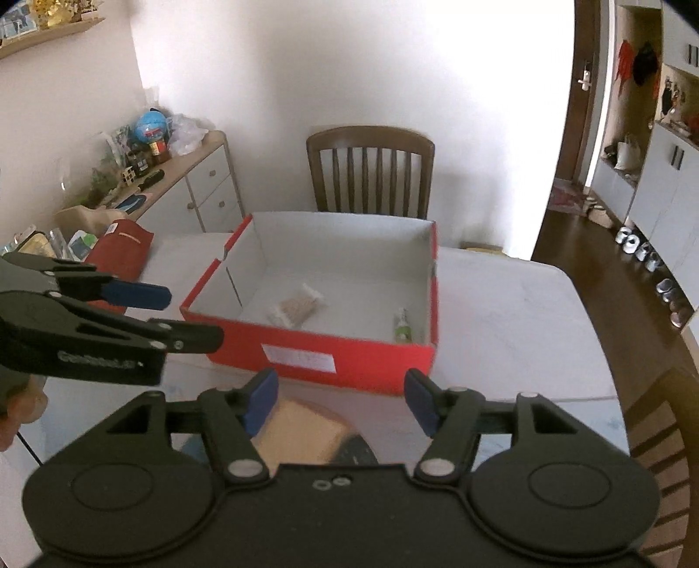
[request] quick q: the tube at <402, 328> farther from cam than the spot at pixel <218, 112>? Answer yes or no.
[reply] no
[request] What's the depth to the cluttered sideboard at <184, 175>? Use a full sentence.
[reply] In camera coordinates, the cluttered sideboard at <184, 175> has a depth of 89.8 cm.
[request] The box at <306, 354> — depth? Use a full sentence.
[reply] From where the picture was taken, the box at <306, 354> is about 33.1 cm away.
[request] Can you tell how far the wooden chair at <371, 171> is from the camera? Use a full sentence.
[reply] From the viewpoint of this photo, the wooden chair at <371, 171> is 112.5 cm away.
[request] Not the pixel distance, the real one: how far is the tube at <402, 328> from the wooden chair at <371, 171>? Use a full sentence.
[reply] The distance from the tube at <402, 328> to the wooden chair at <371, 171> is 87.6 cm.
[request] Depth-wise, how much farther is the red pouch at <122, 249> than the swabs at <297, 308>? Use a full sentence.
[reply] The additional distance from the camera to the red pouch at <122, 249>, beyond the swabs at <297, 308>, is 10.9 cm.
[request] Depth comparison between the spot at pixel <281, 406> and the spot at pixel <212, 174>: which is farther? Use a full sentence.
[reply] Between the spot at pixel <281, 406> and the spot at pixel <212, 174>, the one lying at greater depth is the spot at pixel <212, 174>.
